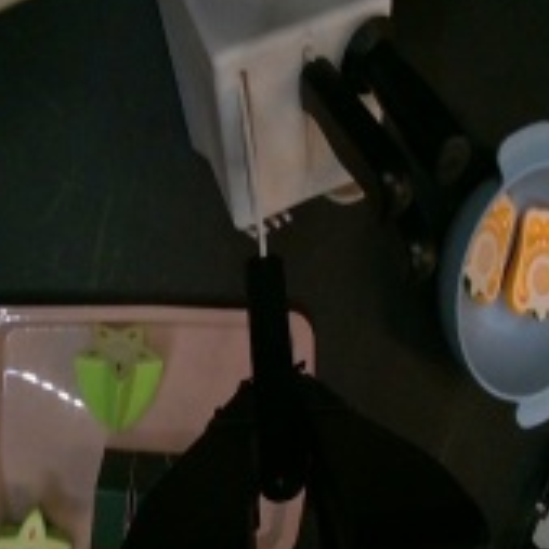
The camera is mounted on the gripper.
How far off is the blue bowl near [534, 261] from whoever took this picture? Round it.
roughly 35 centimetres
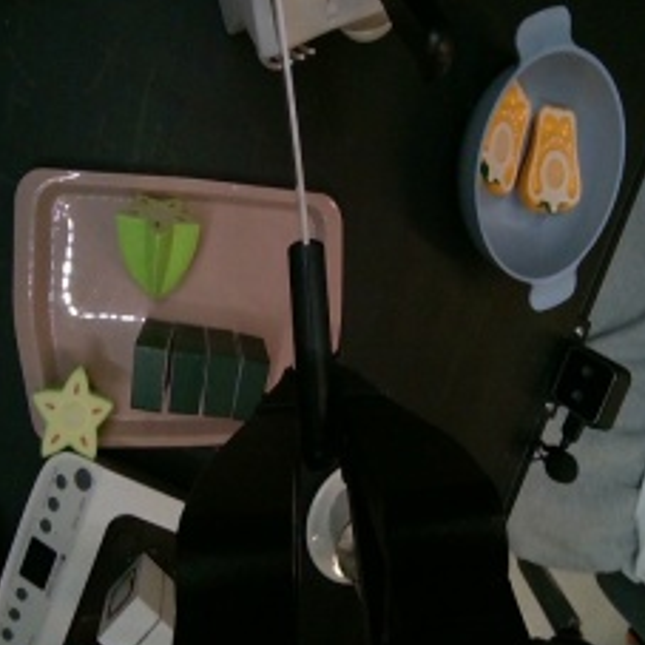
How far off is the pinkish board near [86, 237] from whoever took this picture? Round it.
roughly 29 centimetres
